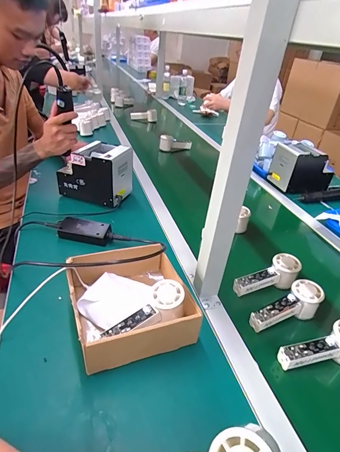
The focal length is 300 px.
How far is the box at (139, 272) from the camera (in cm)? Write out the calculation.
Edge pixels: (77, 338), (201, 311)
Actual size: about 22.1 cm
Size in pixels = sqrt((201 - 77)^2 + (338 - 311)^2) = 127 px
Distance from the camera = focal length * actual size / size in pixels = 300 * 22.1 / 127 = 52.2 cm
